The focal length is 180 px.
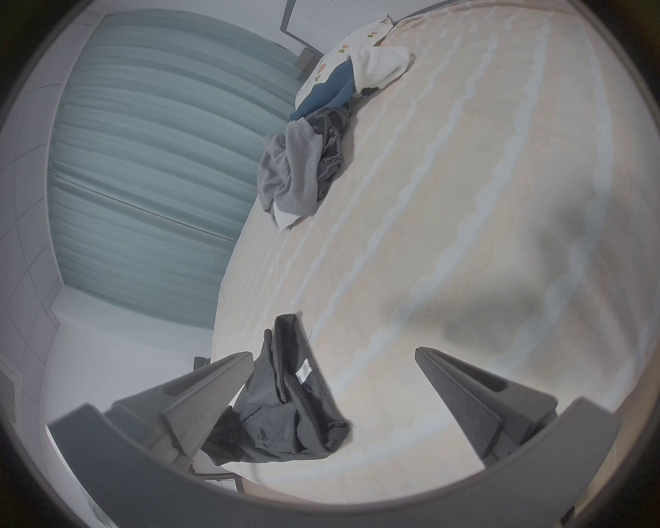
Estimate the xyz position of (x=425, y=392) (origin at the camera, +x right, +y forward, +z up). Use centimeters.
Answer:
(6.8, 10.0, -9.0)

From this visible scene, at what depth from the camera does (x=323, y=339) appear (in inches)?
8.07

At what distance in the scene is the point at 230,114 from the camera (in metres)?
1.001

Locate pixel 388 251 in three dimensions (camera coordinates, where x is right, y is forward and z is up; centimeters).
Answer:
(5.7, 16.8, 1.2)

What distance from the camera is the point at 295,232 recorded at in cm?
36.5

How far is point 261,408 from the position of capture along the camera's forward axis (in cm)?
25.4

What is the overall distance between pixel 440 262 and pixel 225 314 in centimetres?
103.2

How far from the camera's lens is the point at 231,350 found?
56.6 cm

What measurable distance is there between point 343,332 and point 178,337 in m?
2.898

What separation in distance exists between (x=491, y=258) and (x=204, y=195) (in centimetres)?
181.3

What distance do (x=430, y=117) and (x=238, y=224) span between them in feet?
5.725

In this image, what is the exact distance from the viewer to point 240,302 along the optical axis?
0.618 m

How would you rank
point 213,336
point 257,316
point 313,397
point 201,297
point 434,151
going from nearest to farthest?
1. point 434,151
2. point 313,397
3. point 257,316
4. point 213,336
5. point 201,297

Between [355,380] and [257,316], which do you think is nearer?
[355,380]

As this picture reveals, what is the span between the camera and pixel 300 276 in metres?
0.293

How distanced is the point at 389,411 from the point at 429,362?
0.265ft

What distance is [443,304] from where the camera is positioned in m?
0.113

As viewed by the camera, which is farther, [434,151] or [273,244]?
[273,244]

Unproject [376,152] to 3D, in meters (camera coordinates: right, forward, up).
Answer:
(0.066, 0.225, 0.160)

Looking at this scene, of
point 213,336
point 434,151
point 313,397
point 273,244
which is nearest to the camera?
point 434,151

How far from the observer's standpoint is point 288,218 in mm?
343

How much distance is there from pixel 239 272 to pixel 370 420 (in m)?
0.817
